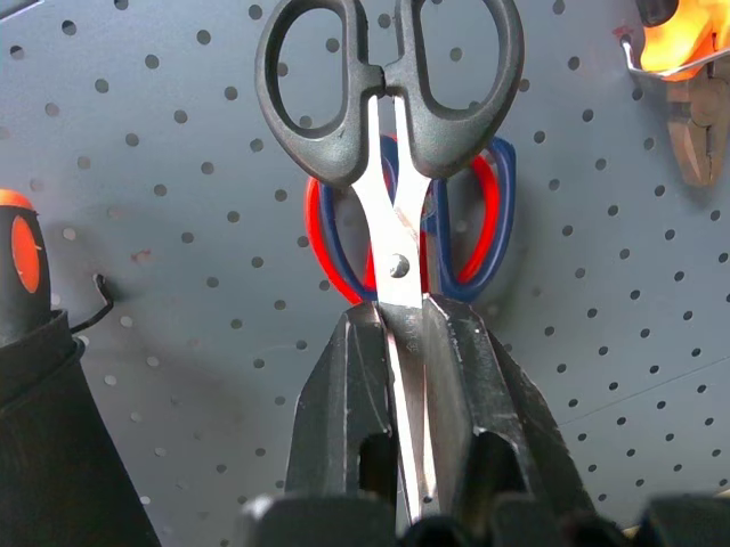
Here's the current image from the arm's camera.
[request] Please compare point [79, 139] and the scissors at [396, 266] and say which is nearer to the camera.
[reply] scissors at [396, 266]
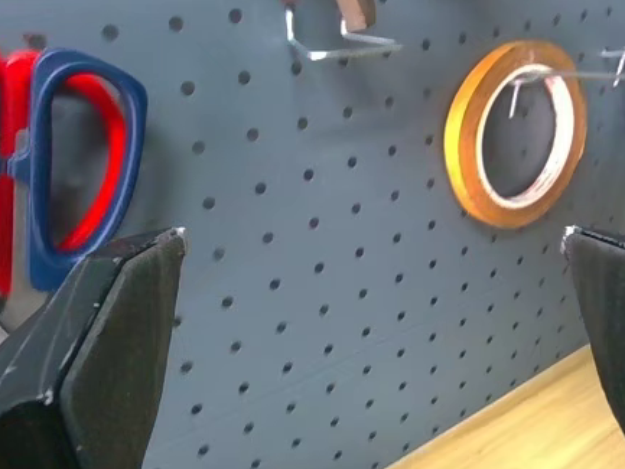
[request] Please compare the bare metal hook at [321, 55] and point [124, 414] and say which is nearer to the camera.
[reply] point [124, 414]
